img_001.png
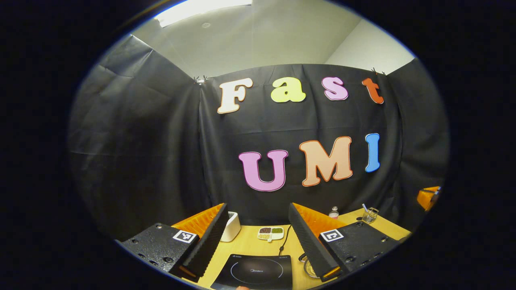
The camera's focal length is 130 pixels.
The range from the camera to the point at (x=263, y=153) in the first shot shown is 30.0 inches.
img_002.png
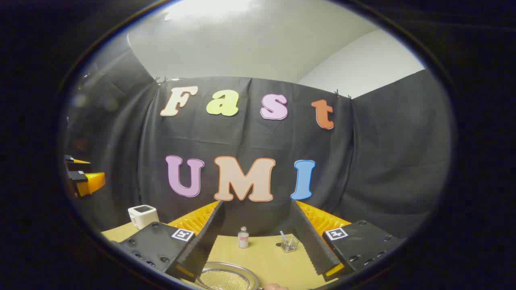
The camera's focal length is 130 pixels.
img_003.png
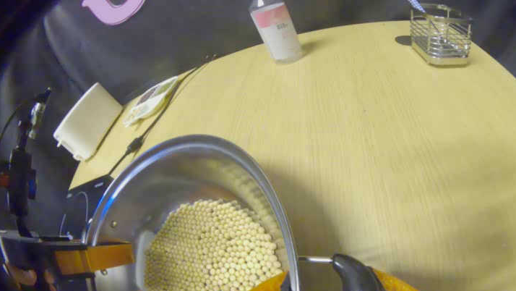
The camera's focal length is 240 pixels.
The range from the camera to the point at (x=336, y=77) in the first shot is 28.1 inches.
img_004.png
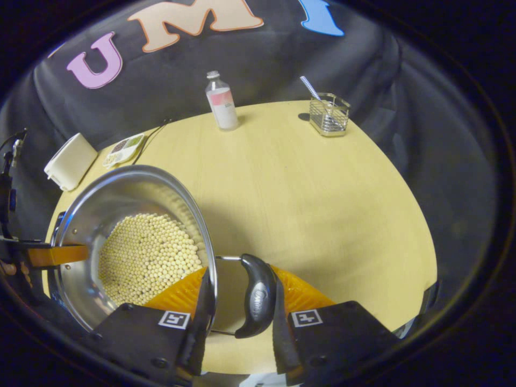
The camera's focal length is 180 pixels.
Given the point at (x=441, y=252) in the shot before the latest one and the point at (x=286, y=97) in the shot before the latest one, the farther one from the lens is the point at (x=286, y=97) in the shot before the latest one.
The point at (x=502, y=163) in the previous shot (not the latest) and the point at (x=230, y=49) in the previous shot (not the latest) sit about 25.6 inches from each other.
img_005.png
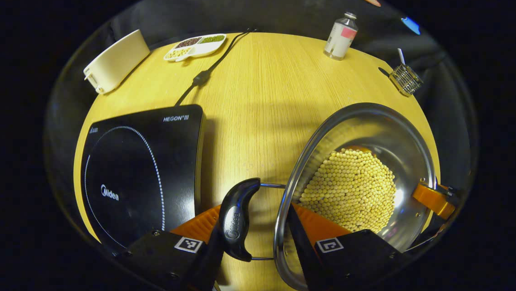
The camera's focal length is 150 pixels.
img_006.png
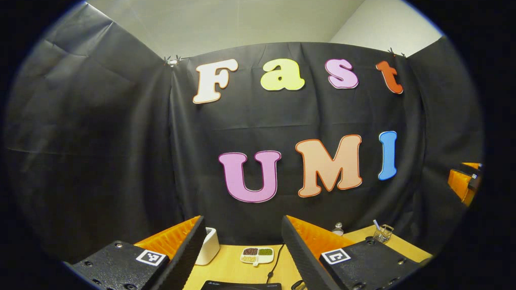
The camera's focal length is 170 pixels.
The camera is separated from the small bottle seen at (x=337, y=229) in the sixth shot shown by 22.4 inches.
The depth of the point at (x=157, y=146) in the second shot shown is 27.6 inches.
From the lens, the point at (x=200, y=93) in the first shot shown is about 35.5 inches away.
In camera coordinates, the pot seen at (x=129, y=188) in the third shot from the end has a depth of 7.3 inches.
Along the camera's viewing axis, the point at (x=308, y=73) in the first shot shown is 29.5 inches out.
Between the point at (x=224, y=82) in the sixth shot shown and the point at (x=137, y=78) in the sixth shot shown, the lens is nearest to the point at (x=137, y=78) in the sixth shot shown.
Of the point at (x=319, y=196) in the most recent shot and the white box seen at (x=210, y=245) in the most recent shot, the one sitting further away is the point at (x=319, y=196) in the most recent shot.
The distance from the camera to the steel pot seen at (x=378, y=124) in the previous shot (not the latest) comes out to 5.6 inches.
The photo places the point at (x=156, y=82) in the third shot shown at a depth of 28.7 inches.
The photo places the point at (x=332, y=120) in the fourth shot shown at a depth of 13.5 inches.
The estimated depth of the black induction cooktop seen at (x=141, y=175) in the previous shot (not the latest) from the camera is 4.6 inches.
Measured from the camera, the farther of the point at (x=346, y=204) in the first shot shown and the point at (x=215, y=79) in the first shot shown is the point at (x=215, y=79) in the first shot shown.
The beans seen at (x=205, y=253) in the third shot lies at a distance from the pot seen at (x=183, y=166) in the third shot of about 4.1 inches.
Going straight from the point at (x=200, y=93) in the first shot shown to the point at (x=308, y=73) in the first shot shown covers 34.0 inches.
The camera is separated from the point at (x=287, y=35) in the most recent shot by 54.7 inches.
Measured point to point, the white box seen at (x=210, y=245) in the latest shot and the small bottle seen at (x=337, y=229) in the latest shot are 22.8 inches apart.
